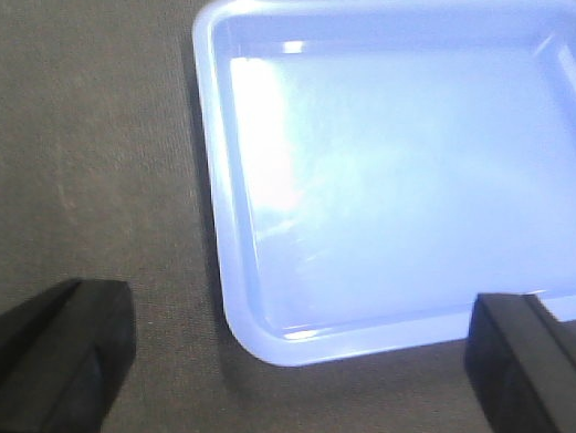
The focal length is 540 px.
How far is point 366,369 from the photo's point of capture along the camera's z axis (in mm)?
332

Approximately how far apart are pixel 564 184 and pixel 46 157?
36.9 cm

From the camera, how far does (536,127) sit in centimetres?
42.9

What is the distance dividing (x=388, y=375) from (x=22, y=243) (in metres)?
0.238

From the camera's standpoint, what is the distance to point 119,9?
426 millimetres

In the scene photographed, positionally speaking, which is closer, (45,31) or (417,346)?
(417,346)

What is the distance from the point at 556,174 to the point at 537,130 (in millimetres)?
40

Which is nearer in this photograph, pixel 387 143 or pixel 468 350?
pixel 468 350

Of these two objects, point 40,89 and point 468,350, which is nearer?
point 468,350

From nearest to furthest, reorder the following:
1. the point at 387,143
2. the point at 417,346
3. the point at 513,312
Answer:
the point at 513,312
the point at 417,346
the point at 387,143

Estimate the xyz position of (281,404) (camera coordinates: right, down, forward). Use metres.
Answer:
(-0.004, 0.108, 0.318)

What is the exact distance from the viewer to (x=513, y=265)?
37.3 cm

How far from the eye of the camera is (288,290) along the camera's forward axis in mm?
341

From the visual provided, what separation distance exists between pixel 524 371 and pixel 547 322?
0.64 inches

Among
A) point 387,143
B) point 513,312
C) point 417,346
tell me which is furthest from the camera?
point 387,143

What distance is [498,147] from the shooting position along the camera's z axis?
1.359 feet

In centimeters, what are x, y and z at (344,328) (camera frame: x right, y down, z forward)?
(3.6, 7.2, 35.2)

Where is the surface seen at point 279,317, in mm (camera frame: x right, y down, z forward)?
(-5, 62, 335)

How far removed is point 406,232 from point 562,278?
0.369 ft

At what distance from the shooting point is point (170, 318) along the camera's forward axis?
330mm

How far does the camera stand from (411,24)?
434 millimetres

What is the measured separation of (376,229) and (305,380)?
0.110m

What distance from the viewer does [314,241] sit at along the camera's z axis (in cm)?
35.8
